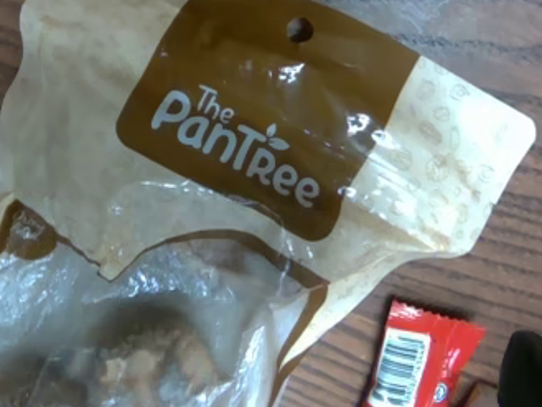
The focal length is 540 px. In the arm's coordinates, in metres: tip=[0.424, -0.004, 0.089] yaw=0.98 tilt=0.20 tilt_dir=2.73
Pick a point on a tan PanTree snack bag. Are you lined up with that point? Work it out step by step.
Tan PanTree snack bag: at (247, 155)
Spot straight below the gripper: (218, 227)
Error right in the picture ~ 0.009 m
Error up in the picture ~ 0.021 m
Picture right, in the arm's axes = (cos(yaw), sin(yaw)) = (cos(0.98), sin(0.98)) = (0.557, 0.830)
Picture up, in the arm's axes = (-sin(yaw), cos(yaw)) = (-0.830, 0.557)
Move = error right * picture right + error up * picture up = 0.009 * (0.557, 0.830) + 0.021 * (-0.830, 0.557) = (-0.012, 0.019) m
Target = tip + move = (0.424, -0.004) + (-0.012, 0.019) = (0.412, 0.015) m
Length of the move = sqrt((-0.012)**2 + 0.019**2) = 0.022 m
Lined up (within 0.02 m)? 0.022 >= 0.02, so no
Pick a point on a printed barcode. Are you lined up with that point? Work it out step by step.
Printed barcode: at (404, 350)
Spot straight below the gripper: (218, 227)
Error right in the picture ~ 0.067 m
Error up in the picture ~ -0.053 m
Picture right, in the arm's axes = (cos(yaw), sin(yaw)) = (cos(0.98), sin(0.98)) = (0.557, 0.830)
Picture up, in the arm's axes = (-sin(yaw), cos(yaw)) = (-0.830, 0.557)
Move = error right * picture right + error up * picture up = 0.067 * (0.557, 0.830) + (-0.053) * (-0.830, 0.557) = (0.081, 0.026) m
Target = tip + move = (0.424, -0.004) + (0.081, 0.026) = (0.505, 0.022) m
Length of the move = sqrt(0.081**2 + 0.026**2) = 0.085 m
Lined up (within 0.02 m)? 0.085 >= 0.02, so no
